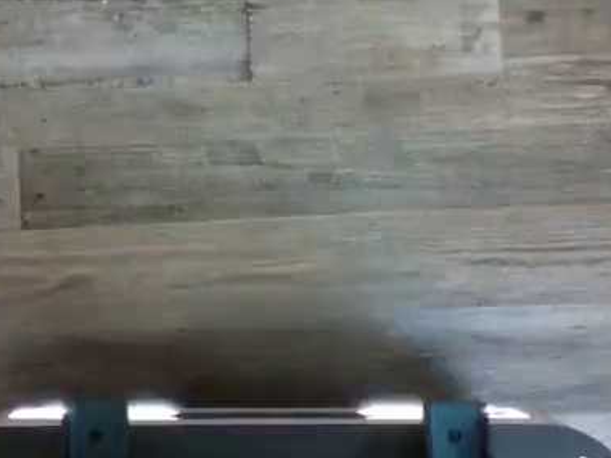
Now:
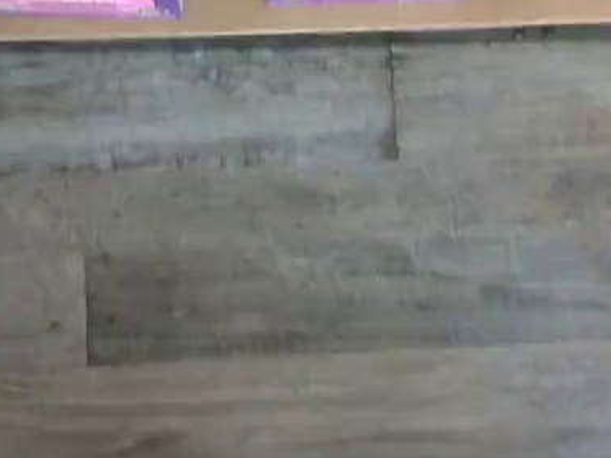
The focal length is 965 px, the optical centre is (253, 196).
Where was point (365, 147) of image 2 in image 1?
[227, 71]
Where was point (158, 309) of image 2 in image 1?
[74, 189]
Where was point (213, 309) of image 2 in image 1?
[114, 189]
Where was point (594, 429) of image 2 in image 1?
[386, 273]
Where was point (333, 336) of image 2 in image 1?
[202, 208]
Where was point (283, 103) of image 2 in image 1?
[168, 38]
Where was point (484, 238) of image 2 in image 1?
[312, 138]
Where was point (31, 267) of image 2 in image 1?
out of view
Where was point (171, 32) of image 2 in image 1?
out of view
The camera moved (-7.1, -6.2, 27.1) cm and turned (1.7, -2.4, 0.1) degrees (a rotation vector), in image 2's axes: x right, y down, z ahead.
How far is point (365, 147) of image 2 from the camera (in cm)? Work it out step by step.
Same point in image 1: (227, 71)
Lens distortion: small
Without the rotation = (227, 71) rotated by (-1.7, 2.4, -0.1) degrees = (267, 100)
Disparity in x = 267 - 365 = -98 px
Pixels from centre = 267 - 253 = 14 px
Depth = (focal length × move right - pixels from centre × move ahead) / disparity = (965 × (-7.1) - 14 × 27.1) / (-98) = (-6851.5 - 379.4) / (-98) = -7230.9 / (-98) = 73.8 cm
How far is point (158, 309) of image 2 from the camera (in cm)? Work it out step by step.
Same point in image 1: (74, 189)
Lens distortion: small
Without the rotation = (74, 189) rotated by (-1.7, 2.4, -0.1) degrees = (115, 218)
Disparity in y = 218 - 309 = -91 px
Pixels from centre = 218 - 196 = 22 px
Depth = (focal length × move down - pixels from centre × move ahead) / disparity = (965 × (-6.2) - 22 × 27.1) / (-91) = (-5983 - 596.2) / (-91) = -6579.2 / (-91) = 72.3 cm
